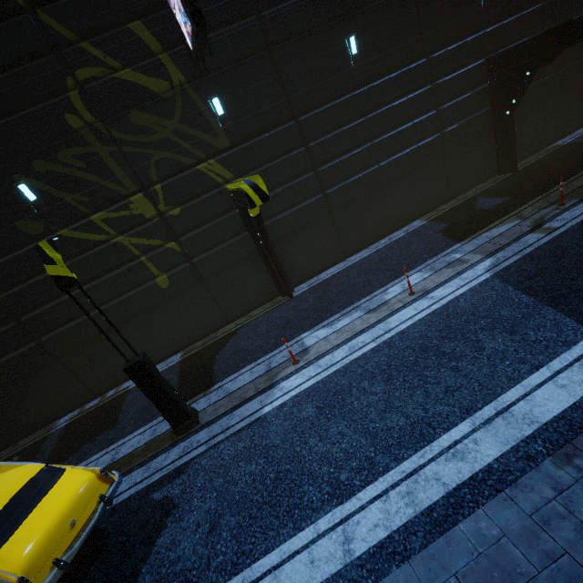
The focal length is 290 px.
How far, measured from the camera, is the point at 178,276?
36.6 feet

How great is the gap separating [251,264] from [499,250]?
8661mm

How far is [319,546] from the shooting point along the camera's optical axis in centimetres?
450

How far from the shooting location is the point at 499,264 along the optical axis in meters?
8.43

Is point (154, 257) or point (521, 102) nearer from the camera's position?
point (154, 257)

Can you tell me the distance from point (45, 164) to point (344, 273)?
35.4ft

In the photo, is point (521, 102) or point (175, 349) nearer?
point (175, 349)

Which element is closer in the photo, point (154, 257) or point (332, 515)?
point (332, 515)

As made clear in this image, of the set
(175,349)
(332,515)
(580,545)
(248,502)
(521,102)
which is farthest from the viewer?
(521,102)

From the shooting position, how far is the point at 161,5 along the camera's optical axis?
867 cm

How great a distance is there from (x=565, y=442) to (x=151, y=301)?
1175 centimetres

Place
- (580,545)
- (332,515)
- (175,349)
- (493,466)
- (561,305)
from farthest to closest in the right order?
(175,349) > (561,305) > (332,515) > (493,466) > (580,545)

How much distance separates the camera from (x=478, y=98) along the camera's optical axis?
1264 cm

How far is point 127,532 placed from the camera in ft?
19.9

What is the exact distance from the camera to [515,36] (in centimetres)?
1227

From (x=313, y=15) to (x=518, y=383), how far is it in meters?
12.4

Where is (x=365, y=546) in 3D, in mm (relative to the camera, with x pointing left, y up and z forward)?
(-1086, -3726, 4266)

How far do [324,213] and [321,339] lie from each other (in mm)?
5731

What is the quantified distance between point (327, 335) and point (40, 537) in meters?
7.21

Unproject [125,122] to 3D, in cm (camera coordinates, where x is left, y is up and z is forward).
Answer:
(534, 543, 937)

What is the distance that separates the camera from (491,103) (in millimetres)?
12766

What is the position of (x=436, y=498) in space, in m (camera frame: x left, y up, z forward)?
(-2.19, -3.12, 4.39)

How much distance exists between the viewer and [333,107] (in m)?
11.0
